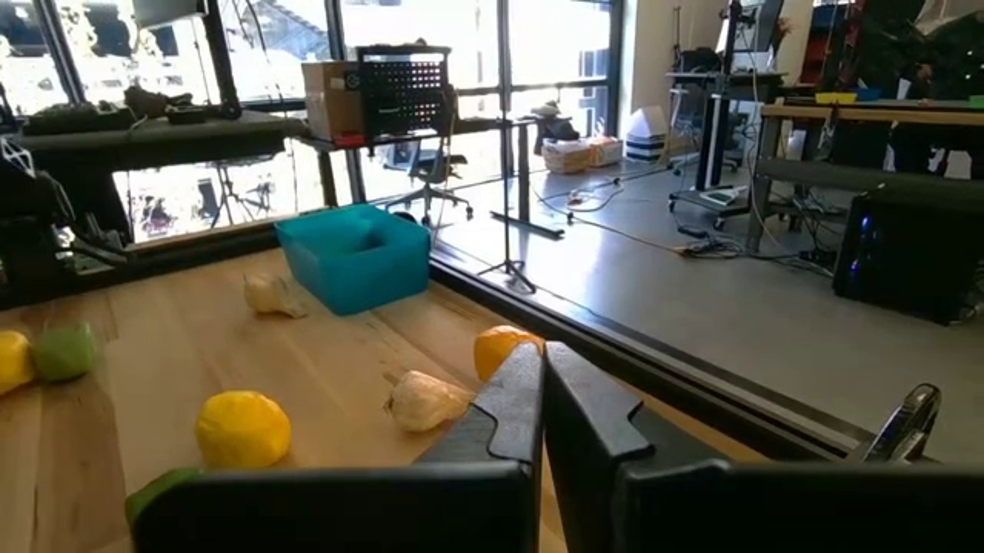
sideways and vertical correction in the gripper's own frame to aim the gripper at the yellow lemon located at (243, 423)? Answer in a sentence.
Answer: Go 0.168 m left and 0.133 m down.
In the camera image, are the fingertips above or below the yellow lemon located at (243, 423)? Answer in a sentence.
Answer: In the camera image, the fingertips are above the yellow lemon located at (243, 423).
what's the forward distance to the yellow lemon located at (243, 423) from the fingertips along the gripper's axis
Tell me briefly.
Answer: Roughly 0.154 m.
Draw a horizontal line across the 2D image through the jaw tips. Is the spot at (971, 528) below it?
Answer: Yes.
